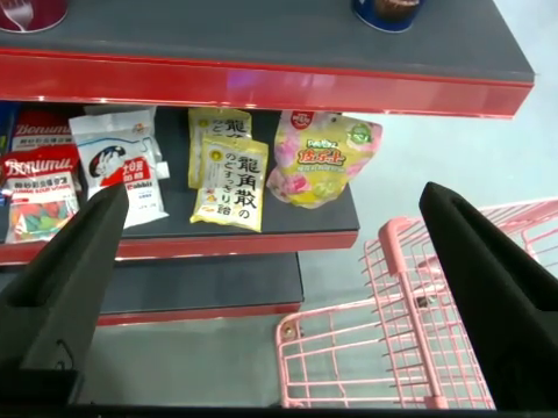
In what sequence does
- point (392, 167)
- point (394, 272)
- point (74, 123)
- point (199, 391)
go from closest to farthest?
point (394, 272), point (74, 123), point (199, 391), point (392, 167)

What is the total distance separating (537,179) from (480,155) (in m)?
0.288

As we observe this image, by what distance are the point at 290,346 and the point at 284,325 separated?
0.270 feet

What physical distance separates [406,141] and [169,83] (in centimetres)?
154.7

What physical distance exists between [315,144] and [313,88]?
29.6 cm

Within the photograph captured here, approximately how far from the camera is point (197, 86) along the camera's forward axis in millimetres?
325

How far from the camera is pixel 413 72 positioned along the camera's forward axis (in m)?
0.376

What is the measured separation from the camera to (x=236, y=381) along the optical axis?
3.513 feet

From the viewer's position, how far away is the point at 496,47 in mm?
424

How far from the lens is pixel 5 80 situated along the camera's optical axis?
0.282m

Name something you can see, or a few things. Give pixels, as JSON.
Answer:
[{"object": "pink wire cart", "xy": [410, 314]}]

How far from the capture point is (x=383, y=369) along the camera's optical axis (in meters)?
1.185

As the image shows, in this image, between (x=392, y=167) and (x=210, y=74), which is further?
(x=392, y=167)

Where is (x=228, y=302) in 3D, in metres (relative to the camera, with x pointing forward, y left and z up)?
(1.034, 0.138, -0.259)

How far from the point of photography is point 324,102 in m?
0.371

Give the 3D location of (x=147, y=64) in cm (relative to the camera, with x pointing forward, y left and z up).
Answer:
(30.3, 10.7, 11.8)

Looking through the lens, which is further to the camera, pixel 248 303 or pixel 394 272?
pixel 248 303

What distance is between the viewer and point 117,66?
0.298m
